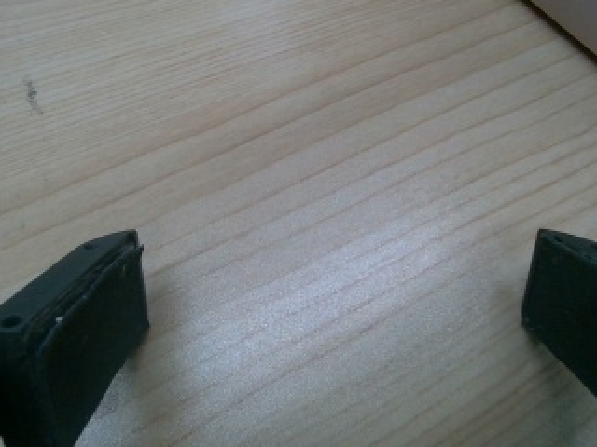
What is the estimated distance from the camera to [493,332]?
103mm

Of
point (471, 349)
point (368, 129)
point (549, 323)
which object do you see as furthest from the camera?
point (368, 129)

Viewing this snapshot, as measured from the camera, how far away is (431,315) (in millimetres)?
105

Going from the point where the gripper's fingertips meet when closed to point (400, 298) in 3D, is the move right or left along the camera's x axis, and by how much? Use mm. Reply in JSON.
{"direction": "right", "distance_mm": 20}

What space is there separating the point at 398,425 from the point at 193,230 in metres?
0.072

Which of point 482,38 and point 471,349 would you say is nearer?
point 471,349

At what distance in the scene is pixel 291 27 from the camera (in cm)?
14.9

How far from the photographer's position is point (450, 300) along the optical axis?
107 millimetres

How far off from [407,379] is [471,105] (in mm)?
91

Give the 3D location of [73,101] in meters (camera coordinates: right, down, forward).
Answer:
(-0.075, -0.041, 0.133)

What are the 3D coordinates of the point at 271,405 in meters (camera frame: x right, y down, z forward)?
(-0.006, 0.043, 0.095)

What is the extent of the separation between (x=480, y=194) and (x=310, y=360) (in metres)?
0.069

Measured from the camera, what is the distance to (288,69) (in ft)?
0.460

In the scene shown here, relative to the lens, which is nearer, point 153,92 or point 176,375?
point 176,375

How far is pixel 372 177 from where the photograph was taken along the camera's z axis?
0.402 feet

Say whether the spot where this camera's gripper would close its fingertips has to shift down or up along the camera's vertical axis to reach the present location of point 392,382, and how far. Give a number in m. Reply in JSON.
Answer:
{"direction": "down", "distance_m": 0.031}

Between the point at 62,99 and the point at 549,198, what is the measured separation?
15.8 centimetres

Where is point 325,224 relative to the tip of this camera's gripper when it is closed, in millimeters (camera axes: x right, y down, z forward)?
(1, -7, 2)

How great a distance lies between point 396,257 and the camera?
112mm

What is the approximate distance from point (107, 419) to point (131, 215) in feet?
0.176

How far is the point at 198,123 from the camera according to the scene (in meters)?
0.130

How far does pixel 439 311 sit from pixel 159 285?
0.074 metres

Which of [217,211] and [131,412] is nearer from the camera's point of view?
[131,412]

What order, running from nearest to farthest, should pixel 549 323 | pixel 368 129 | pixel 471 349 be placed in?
pixel 549 323 → pixel 471 349 → pixel 368 129

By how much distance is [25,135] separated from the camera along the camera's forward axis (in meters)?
0.127

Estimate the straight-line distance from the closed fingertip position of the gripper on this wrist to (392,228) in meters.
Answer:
0.021

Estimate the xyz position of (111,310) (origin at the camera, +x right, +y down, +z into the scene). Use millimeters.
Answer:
(-35, 16, 75)
